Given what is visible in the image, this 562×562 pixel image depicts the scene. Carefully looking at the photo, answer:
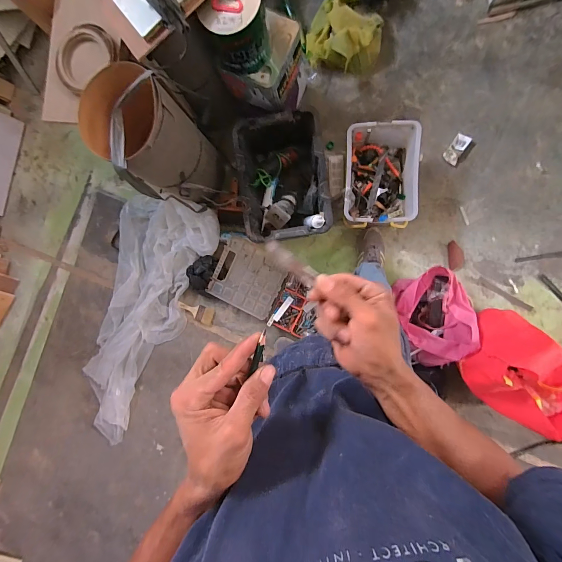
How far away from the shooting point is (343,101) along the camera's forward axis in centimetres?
126.5

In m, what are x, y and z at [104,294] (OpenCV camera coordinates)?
(-0.855, 0.065, 1.438)

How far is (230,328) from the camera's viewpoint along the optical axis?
4.517 ft

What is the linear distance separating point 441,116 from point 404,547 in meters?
1.43

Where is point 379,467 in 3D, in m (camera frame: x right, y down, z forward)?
(0.084, 0.159, 0.262)

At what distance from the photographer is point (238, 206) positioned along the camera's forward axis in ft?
4.10

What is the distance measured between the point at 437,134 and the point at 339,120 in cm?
39.8

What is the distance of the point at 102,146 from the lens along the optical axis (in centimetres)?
91.5

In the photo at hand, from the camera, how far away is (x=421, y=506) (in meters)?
0.23

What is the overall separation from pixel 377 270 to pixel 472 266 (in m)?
0.46

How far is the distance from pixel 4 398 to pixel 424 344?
2.02m

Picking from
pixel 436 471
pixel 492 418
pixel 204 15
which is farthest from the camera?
pixel 492 418

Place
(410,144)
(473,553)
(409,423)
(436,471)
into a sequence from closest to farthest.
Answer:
(473,553) → (436,471) → (409,423) → (410,144)

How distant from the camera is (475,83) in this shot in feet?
3.93

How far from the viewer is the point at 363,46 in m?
1.16

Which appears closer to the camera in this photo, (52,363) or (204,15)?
(204,15)

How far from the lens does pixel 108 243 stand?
142.6 cm

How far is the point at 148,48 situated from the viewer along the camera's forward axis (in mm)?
822

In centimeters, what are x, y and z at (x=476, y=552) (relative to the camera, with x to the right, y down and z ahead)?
(12.7, 17.7, 20.1)

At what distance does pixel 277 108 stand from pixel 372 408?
3.458ft

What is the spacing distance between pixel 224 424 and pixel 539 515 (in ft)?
0.87

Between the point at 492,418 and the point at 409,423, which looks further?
the point at 492,418

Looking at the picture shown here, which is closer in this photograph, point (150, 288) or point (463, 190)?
point (463, 190)
